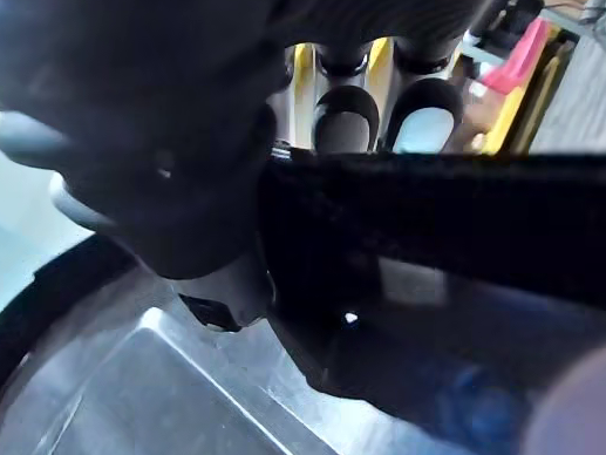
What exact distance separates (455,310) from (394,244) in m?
0.026

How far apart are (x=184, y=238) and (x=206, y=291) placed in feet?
0.058

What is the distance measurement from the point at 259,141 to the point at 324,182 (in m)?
0.019

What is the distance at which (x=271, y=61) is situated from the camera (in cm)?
6.0

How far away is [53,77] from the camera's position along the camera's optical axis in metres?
0.044

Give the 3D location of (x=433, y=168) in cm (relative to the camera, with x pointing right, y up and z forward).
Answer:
(2.5, 1.2, 7.2)

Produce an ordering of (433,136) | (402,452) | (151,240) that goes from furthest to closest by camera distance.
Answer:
(402,452)
(433,136)
(151,240)

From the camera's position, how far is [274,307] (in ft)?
0.340

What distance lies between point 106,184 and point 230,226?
28 mm

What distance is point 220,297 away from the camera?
9.1 cm

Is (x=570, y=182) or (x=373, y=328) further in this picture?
(x=373, y=328)

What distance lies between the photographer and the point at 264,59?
0.058 meters

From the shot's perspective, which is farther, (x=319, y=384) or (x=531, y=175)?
(x=319, y=384)

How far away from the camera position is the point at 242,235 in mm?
84

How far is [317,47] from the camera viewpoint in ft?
0.408

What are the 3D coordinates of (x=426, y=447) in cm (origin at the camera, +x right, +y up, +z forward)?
(5.3, -9.4, 15.8)

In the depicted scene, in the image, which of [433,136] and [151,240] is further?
[433,136]

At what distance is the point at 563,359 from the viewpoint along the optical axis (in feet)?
0.335

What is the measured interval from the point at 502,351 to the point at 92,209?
0.347 feet

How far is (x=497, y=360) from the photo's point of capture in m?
0.102

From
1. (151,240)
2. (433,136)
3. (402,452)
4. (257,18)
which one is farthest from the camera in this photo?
(402,452)

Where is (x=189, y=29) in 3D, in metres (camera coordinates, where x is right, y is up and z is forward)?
(-0.014, 0.025, 0.045)
